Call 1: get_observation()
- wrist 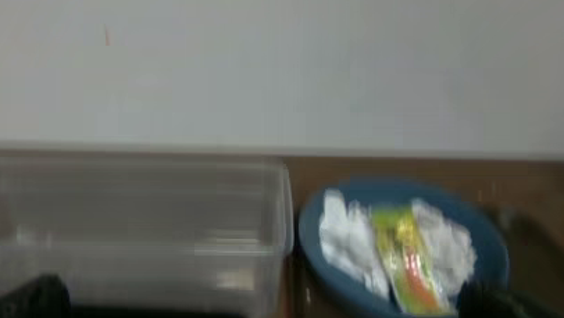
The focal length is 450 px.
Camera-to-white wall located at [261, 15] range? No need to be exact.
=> Roughly 57 centimeters from the viewpoint.
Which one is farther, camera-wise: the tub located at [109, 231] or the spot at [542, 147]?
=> The spot at [542, 147] is further away.
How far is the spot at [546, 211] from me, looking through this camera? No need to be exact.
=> Estimated at 58 centimeters.
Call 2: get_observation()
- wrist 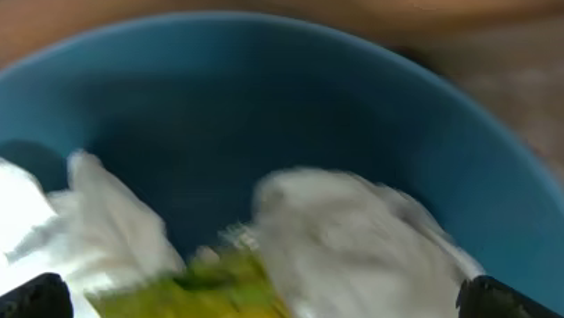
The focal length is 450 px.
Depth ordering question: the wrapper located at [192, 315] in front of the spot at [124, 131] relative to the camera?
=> yes
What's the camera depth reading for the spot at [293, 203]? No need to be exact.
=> It's roughly 12 centimeters from the lens.
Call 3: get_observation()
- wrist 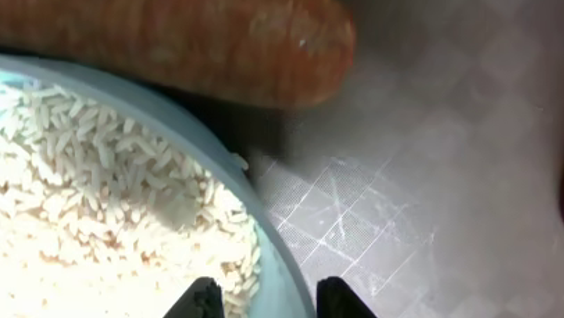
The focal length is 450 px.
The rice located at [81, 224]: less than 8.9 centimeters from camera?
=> no
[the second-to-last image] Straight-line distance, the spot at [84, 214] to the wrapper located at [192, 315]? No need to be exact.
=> approx 4 centimeters
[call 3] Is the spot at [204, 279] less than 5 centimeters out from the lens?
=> no
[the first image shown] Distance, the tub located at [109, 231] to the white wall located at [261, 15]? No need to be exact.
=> Somewhere around 32 centimeters.
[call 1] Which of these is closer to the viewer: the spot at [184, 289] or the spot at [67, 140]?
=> The closer one is the spot at [184, 289].
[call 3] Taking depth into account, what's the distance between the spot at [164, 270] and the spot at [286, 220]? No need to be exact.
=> Estimated: 4 centimeters.
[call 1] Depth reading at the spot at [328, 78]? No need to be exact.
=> It's 62 centimeters away.
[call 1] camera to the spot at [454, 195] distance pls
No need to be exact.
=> The depth is 61 centimeters.
